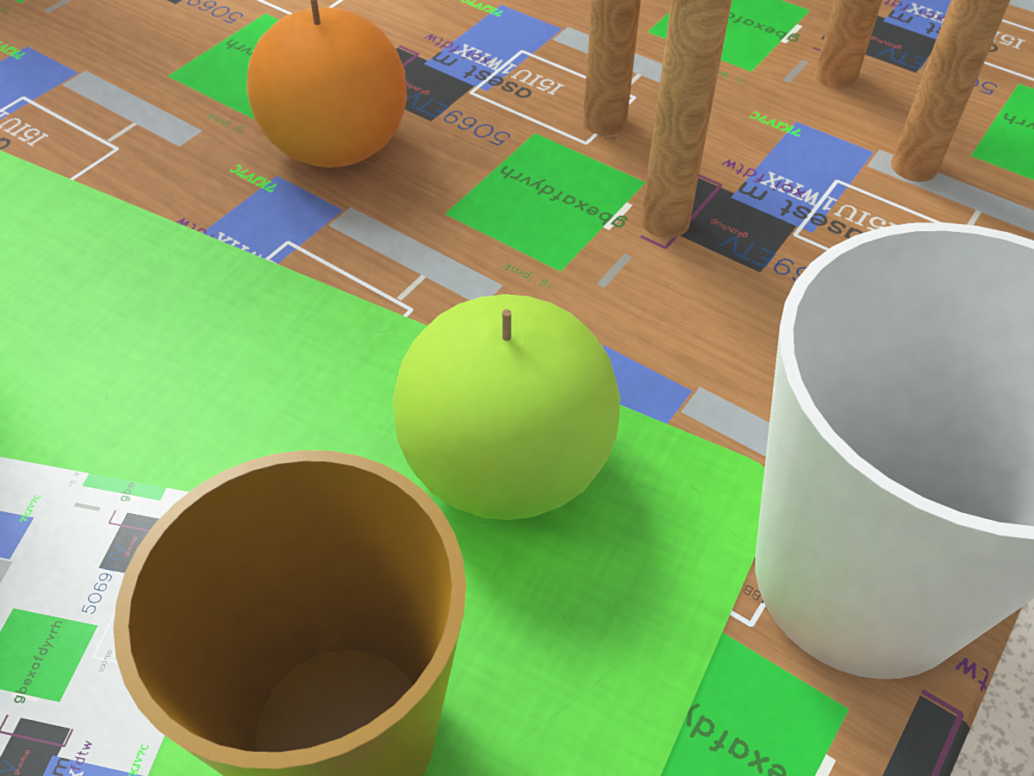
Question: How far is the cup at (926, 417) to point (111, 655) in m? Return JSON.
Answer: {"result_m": 0.244}

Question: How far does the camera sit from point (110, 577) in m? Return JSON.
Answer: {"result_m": 0.304}

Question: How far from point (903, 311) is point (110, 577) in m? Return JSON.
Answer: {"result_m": 0.240}

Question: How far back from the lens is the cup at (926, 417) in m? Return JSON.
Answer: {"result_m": 0.295}

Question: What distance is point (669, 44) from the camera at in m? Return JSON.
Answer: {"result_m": 0.339}

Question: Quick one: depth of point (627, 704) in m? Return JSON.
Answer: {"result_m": 0.281}

